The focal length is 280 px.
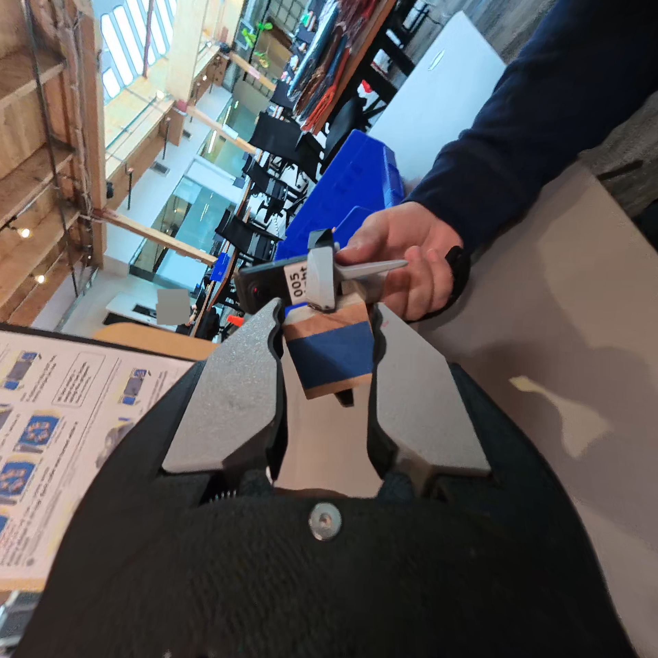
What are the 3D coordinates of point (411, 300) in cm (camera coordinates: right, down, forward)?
(6.4, -2.2, 21.3)

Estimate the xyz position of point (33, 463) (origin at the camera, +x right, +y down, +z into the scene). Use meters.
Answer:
(-0.382, 0.173, 0.357)

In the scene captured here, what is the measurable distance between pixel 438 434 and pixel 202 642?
5.7 centimetres

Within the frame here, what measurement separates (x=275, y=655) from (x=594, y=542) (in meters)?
0.202

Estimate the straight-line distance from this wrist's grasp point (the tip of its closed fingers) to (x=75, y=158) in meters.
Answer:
6.394

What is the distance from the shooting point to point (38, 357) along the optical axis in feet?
1.337

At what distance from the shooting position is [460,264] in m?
0.222

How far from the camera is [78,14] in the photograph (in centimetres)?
302.2

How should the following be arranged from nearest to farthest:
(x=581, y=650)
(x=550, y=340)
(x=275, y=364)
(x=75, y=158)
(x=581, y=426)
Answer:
(x=581, y=650) → (x=275, y=364) → (x=581, y=426) → (x=550, y=340) → (x=75, y=158)

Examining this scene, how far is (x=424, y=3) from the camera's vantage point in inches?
108.56

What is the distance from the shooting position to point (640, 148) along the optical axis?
2.791ft

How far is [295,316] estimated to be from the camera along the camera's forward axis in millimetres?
130

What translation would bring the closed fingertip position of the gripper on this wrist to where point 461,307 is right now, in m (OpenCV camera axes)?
(0.133, -0.007, 0.123)

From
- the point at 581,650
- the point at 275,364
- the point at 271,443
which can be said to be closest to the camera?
the point at 581,650

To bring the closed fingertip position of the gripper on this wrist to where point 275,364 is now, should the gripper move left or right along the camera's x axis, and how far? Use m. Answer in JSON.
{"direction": "left", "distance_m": 0.017}

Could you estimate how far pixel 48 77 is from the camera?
320.4cm

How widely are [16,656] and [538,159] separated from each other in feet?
1.146

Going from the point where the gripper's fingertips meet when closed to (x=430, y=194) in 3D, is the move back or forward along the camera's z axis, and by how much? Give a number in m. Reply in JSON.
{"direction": "forward", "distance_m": 0.096}

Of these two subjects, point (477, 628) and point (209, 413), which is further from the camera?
point (209, 413)

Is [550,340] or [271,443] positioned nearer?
[271,443]

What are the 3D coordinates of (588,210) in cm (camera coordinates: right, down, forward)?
(19.8, -9.0, 21.0)

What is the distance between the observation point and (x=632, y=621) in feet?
0.430

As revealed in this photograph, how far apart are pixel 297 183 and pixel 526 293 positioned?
539.8 centimetres

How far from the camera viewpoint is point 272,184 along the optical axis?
393.7cm

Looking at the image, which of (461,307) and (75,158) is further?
(75,158)

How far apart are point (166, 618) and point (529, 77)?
35.3cm

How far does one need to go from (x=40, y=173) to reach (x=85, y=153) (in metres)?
0.771
